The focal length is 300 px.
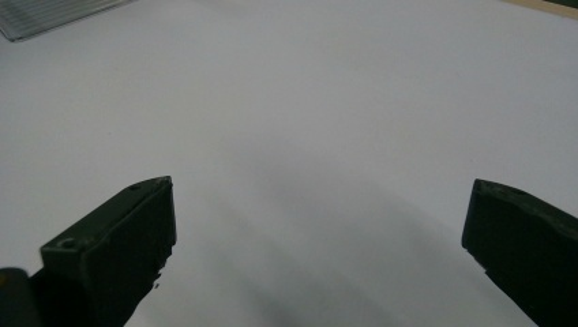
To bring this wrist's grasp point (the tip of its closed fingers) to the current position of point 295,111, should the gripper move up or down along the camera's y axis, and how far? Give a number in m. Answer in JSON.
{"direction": "up", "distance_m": 0.042}

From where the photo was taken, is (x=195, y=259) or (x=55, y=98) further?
(x=55, y=98)

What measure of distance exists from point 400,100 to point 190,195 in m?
0.154

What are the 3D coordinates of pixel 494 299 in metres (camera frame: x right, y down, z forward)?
(0.088, 0.058, 0.127)

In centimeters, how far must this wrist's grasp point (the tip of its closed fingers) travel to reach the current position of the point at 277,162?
6.5

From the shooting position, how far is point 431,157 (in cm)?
17.6

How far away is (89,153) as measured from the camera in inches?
7.13

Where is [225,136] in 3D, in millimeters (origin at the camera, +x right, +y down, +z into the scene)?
(-40, -17, 189)

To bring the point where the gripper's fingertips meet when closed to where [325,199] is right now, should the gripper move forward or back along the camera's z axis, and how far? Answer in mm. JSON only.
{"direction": "forward", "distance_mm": 47}

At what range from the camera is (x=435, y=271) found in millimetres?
134

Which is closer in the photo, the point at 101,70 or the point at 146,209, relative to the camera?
the point at 146,209

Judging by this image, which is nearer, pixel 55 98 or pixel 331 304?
pixel 331 304

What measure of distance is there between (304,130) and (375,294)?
10.5 centimetres

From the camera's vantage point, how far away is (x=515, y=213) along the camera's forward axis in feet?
0.228

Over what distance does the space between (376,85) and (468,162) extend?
0.085 m

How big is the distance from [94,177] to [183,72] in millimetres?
105

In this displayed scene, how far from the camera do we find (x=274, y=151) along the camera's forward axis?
18.1cm

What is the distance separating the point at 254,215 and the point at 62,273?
103 mm

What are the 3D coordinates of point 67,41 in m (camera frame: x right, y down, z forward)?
(-0.198, -0.109, 0.263)

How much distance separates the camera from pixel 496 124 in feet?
0.633

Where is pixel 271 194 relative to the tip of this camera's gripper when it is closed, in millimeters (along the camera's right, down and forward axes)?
(-18, 10, 49)

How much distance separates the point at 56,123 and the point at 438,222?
24.4 cm

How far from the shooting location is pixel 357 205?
15.7 cm

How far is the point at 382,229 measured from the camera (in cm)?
14.8

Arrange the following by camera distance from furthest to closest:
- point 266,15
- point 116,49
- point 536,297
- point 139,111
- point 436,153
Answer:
point 266,15 → point 116,49 → point 139,111 → point 436,153 → point 536,297

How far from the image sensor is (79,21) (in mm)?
286

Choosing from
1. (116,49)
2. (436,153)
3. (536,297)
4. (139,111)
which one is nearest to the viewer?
(536,297)
